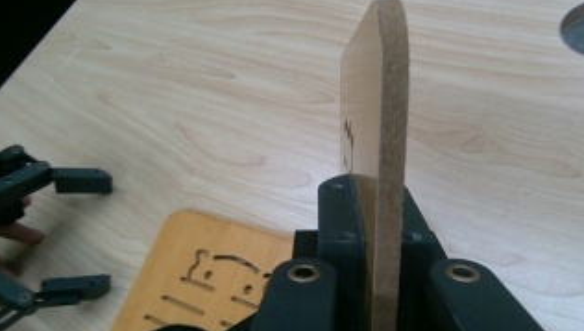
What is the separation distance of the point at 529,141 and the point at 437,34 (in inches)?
4.25

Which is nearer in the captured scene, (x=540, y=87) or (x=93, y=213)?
(x=540, y=87)

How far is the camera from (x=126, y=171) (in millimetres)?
344

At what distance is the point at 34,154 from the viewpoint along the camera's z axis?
0.407 m

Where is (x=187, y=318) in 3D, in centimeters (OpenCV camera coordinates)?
(-6.3, 9.4, 24.7)

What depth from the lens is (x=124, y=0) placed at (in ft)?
1.588

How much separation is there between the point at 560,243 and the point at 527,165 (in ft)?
0.154

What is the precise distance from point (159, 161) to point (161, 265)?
3.69 inches

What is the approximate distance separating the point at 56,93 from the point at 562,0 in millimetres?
469

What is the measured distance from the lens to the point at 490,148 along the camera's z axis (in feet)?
0.754

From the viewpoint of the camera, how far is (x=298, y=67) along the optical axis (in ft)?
1.062

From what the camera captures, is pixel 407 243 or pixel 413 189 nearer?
pixel 407 243

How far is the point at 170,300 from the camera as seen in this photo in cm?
25.8

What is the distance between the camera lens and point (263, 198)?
276 mm

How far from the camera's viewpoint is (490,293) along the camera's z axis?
0.213 feet

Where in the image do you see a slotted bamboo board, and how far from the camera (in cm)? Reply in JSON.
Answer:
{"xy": [381, 130], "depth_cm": 6.3}

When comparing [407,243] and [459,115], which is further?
[459,115]

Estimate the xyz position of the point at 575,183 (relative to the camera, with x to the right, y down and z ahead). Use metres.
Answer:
(0.152, 0.010, 0.202)
